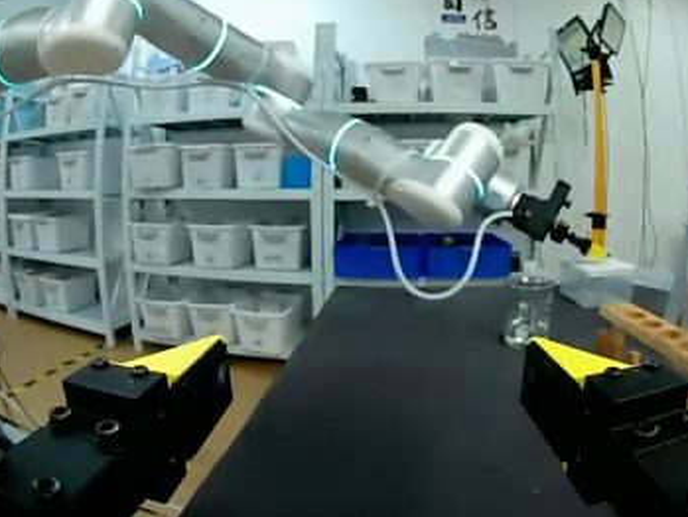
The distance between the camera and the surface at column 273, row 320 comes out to 210 centimeters.
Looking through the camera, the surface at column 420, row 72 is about 194 centimeters away.
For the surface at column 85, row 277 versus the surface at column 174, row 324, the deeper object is the surface at column 85, row 277.
